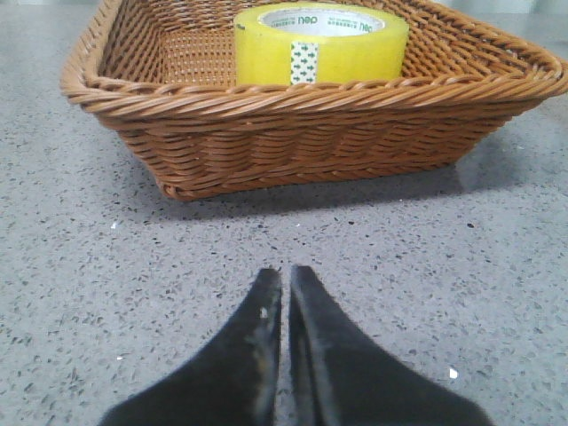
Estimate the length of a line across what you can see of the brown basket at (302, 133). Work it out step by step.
True span ≈ 20.5 cm
Edges: (69, 99), (542, 99)
Span in pixels = 542 − 69 = 473 px
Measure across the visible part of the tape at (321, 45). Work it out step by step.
True span ≈ 10.6 cm
Edges: (235, 45), (408, 39)
Span in pixels = √((408 − 235)² + (45 − 39)²) = 173 px
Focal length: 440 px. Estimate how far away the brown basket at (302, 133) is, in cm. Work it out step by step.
Distance = focal length × true span / span in pixels = 440 × 20.5 / 473 = 19.1 cm
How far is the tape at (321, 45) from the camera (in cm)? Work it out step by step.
Distance = focal length × true span / span in pixels = 440 × 10.6 / 173 = 27.0 cm
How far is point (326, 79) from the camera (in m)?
0.256
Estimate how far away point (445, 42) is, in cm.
29.9
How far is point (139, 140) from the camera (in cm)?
18.3
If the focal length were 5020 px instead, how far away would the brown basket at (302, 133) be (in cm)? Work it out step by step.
Distance = focal length × true span / span in pixels = 5020 × 20.5 / 473 = 217.6 cm
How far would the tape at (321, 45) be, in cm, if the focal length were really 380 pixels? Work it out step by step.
Distance = focal length × true span / span in pixels = 380 × 10.6 / 173 = 23.3 cm
